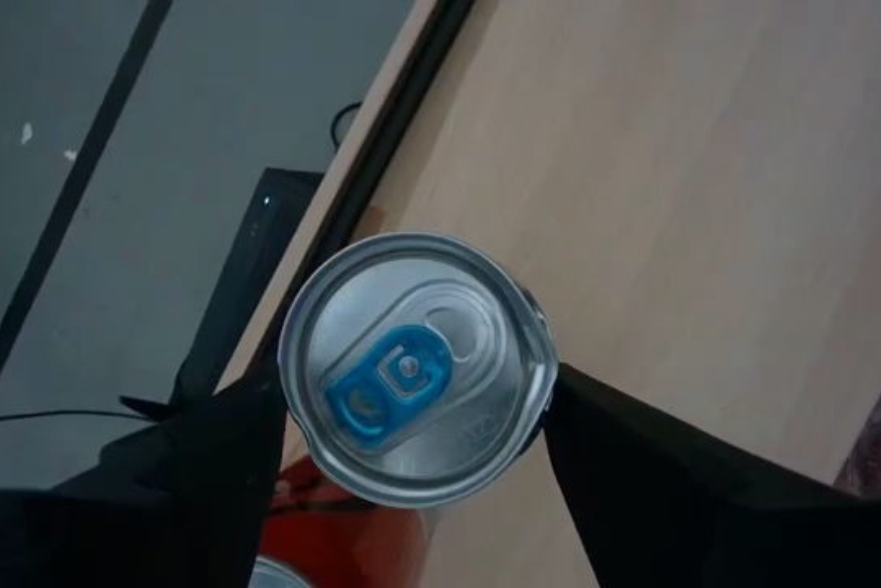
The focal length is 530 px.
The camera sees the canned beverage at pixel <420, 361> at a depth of 9.9 centimeters.
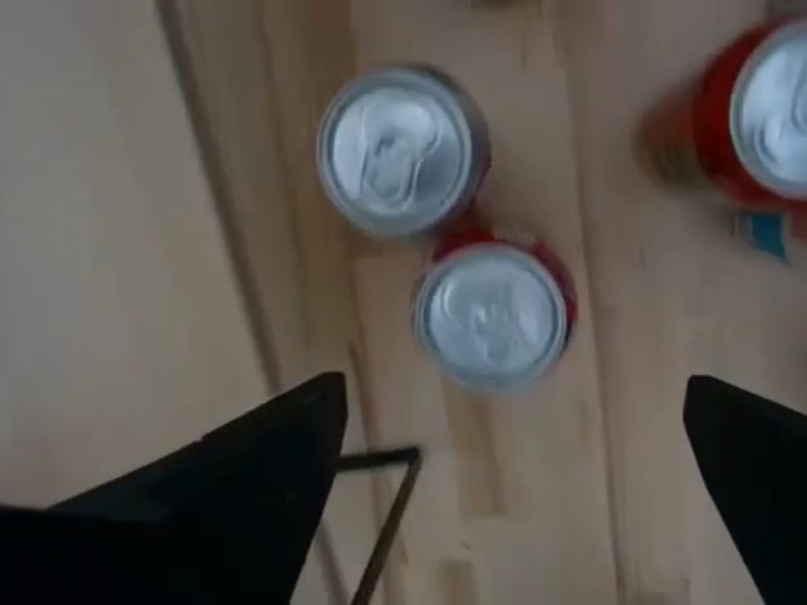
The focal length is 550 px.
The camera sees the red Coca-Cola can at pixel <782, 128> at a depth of 17.0 centimeters.
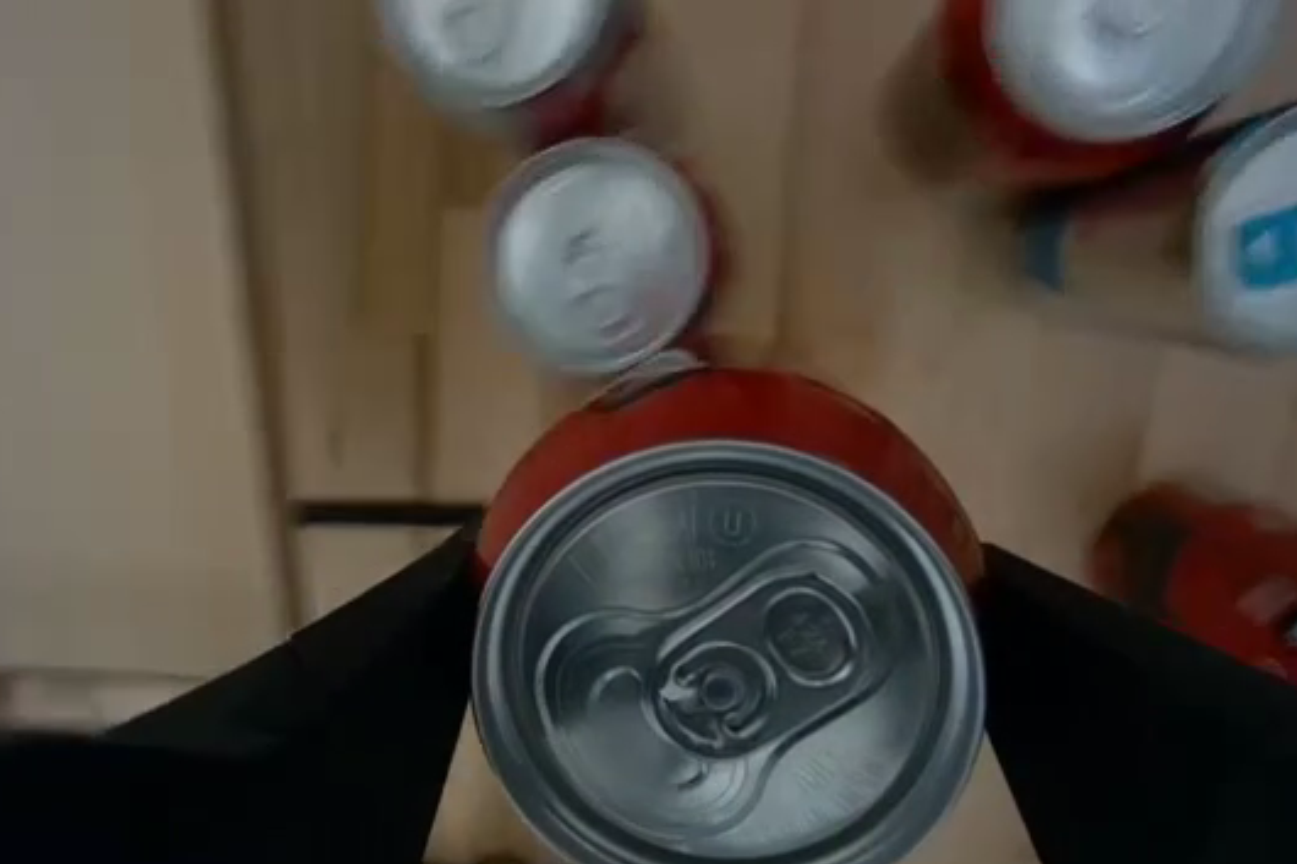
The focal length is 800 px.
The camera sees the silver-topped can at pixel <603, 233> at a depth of 18.6 centimeters.
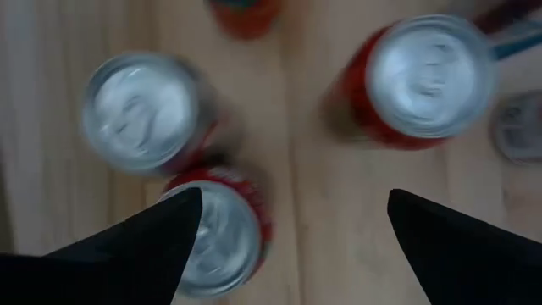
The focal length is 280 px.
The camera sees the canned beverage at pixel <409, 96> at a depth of 12.1 centimeters.
